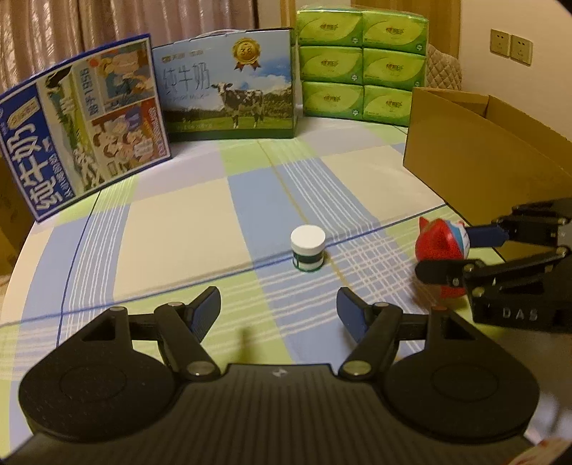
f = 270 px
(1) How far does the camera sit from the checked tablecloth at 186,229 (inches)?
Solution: 11.5 in
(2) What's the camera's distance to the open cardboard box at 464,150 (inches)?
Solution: 9.8 in
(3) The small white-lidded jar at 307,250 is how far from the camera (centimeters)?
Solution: 22.7 cm
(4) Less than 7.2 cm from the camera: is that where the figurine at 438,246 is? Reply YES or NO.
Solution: NO
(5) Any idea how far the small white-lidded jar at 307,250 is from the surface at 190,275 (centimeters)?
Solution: 11.3 cm
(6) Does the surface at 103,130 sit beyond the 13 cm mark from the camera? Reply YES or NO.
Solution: YES
